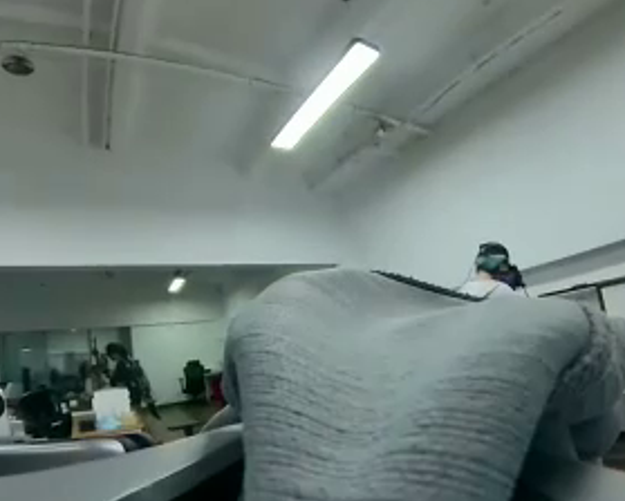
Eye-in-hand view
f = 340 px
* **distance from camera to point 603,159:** 189.1 cm.
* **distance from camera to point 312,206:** 427.8 cm.
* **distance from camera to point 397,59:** 252.7 cm.
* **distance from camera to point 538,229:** 234.2 cm.
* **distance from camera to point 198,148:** 363.4 cm.
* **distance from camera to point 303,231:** 410.9 cm.
